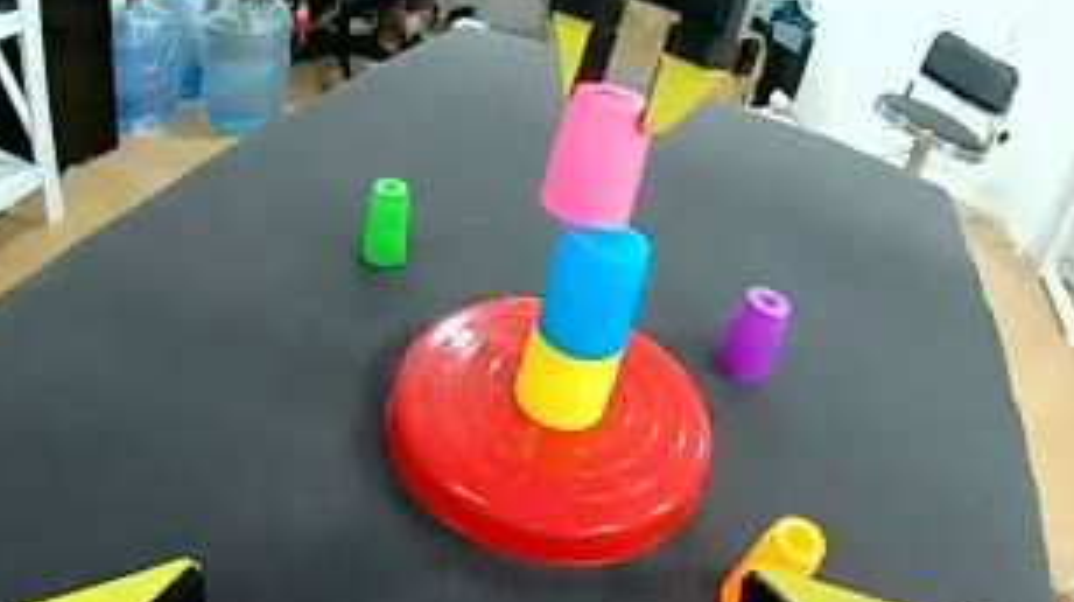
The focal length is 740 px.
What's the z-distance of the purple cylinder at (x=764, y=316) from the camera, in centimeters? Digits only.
42.1

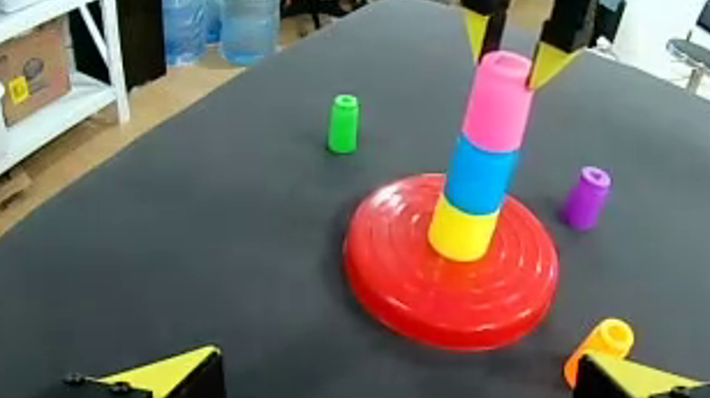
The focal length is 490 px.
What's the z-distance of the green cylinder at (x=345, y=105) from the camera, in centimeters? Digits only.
46.5

